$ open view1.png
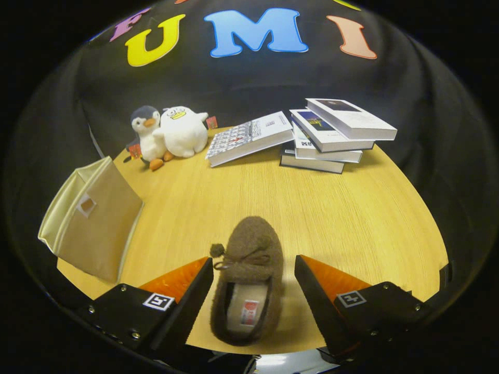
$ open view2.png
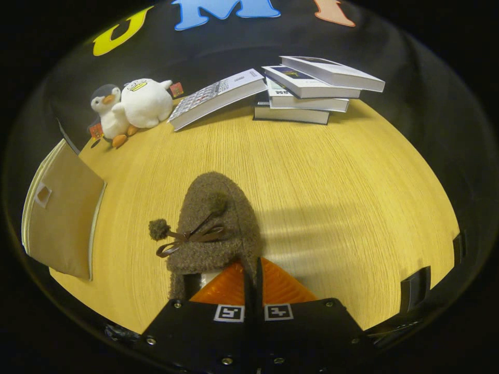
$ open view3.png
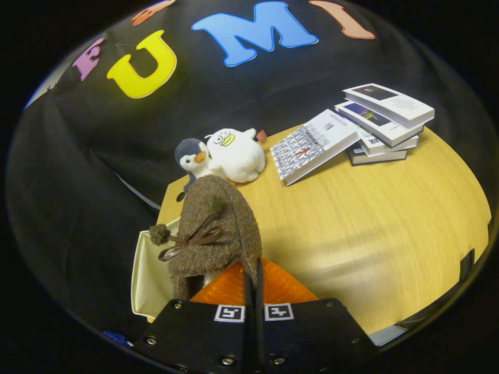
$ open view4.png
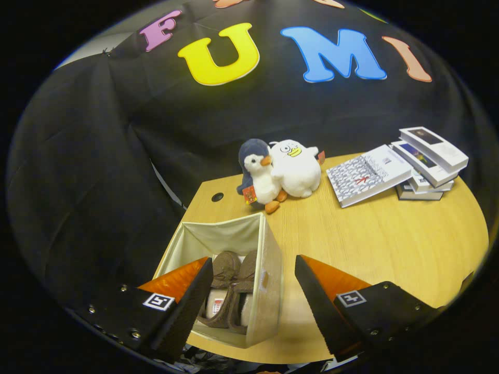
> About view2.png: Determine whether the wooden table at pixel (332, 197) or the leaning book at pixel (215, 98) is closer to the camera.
wooden table
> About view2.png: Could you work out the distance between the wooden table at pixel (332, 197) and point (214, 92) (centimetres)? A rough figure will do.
36
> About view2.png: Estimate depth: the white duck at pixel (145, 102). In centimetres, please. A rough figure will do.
34
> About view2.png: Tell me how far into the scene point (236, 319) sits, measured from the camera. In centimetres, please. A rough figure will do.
6
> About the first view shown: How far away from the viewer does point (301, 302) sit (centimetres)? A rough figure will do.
19
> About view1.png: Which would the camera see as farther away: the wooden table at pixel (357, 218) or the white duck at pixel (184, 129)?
white duck
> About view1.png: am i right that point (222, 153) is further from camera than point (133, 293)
yes
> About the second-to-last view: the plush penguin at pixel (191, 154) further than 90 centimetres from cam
no
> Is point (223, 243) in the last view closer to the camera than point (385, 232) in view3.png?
no
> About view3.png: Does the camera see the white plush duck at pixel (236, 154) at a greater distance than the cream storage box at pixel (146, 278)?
yes
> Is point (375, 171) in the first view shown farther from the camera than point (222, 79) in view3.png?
no
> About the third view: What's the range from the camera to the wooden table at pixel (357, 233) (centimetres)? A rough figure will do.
28
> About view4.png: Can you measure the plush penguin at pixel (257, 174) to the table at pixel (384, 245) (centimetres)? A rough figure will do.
40
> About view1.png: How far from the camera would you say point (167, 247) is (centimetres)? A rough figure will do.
30
